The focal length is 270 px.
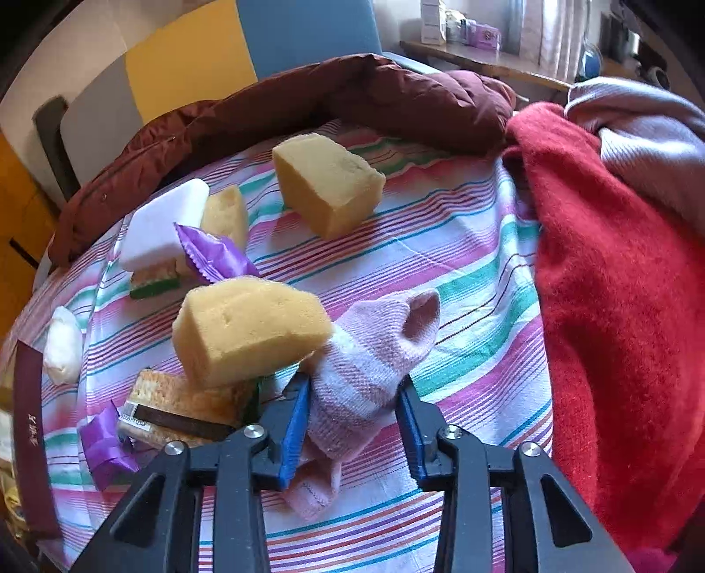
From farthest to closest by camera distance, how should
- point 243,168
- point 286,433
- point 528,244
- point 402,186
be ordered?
point 243,168, point 402,186, point 528,244, point 286,433

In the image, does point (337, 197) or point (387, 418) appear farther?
point (337, 197)

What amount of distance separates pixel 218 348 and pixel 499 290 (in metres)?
0.157

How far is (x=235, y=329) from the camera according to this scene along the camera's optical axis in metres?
0.094

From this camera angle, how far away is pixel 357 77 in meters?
0.199

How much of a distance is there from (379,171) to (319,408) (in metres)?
0.213

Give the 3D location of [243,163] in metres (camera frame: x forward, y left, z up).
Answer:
(0.266, 0.126, 0.170)

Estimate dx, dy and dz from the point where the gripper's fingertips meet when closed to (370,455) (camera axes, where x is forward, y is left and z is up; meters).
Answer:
(-0.003, -0.009, -0.040)

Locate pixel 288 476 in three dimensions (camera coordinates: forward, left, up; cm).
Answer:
(6.8, 1.9, -5.0)

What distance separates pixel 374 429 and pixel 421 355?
3.8 centimetres

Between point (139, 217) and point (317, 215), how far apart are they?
0.537ft

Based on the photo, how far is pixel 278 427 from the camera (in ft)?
0.264

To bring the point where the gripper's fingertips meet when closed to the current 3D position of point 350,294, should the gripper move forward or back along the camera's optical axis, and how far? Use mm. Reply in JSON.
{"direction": "forward", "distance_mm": 46}

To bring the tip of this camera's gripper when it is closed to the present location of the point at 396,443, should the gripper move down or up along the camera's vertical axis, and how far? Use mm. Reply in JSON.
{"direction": "down", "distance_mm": 33}

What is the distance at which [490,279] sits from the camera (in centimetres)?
16.4

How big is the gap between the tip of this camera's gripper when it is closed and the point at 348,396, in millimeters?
27

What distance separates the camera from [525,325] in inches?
4.88

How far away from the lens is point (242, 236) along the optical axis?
19.6 cm

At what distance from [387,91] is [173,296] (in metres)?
0.260

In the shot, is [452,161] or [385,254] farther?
[452,161]

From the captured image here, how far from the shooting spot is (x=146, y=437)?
0.112 m

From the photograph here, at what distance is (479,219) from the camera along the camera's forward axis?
0.626 feet

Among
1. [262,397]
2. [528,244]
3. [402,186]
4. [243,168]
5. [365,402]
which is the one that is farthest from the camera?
[243,168]

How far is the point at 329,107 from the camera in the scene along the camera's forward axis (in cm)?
25.4

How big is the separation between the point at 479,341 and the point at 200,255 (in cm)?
16.2

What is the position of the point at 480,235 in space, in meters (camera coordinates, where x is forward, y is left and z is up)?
(0.183, -0.098, 0.056)
